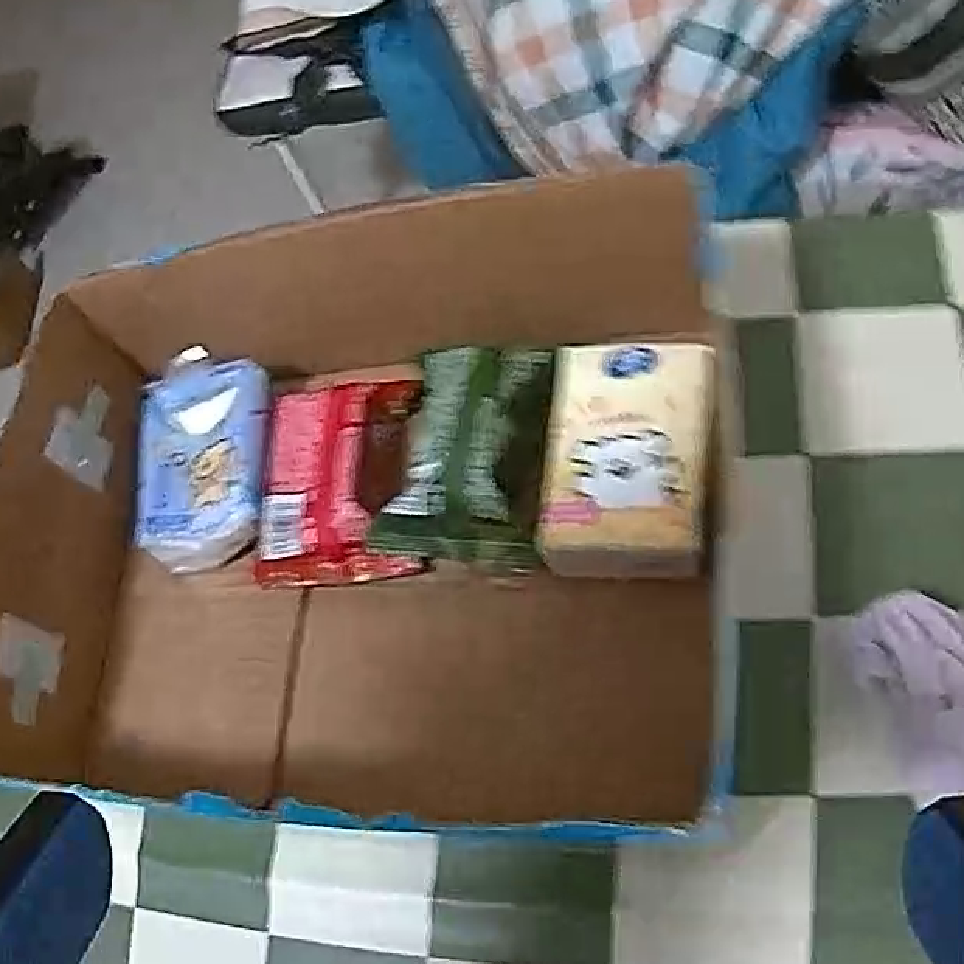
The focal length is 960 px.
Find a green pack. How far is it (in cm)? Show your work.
Pixel: (466, 477)
Endpoints: (454, 562), (470, 349)
Size in pixels = sqrt((470 - 454)**2 + (562 - 349)**2) = 214 px
Real size ~ 9.7 cm
Distance = focal length * real size / size in pixels = 960 * 9.7 / 214 = 43.5 cm
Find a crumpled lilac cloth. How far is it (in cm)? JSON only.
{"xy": [955, 702], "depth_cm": 32.1}
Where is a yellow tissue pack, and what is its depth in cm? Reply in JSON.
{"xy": [629, 461], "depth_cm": 37.9}
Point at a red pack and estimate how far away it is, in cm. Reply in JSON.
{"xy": [326, 485], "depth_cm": 44.3}
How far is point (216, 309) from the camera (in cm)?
46.8
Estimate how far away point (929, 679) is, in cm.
32.7
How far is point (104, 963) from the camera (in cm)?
42.7
